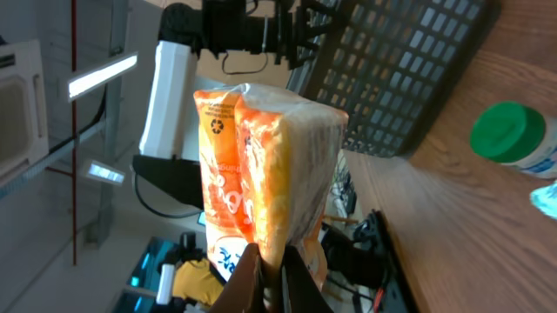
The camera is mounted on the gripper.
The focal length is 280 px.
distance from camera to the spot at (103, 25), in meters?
2.97
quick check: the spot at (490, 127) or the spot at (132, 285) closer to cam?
spot at (490, 127)
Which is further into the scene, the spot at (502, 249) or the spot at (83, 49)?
spot at (83, 49)
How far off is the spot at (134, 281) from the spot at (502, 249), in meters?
4.57
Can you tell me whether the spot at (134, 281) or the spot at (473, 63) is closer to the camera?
spot at (473, 63)
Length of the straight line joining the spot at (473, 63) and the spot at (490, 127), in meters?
0.25
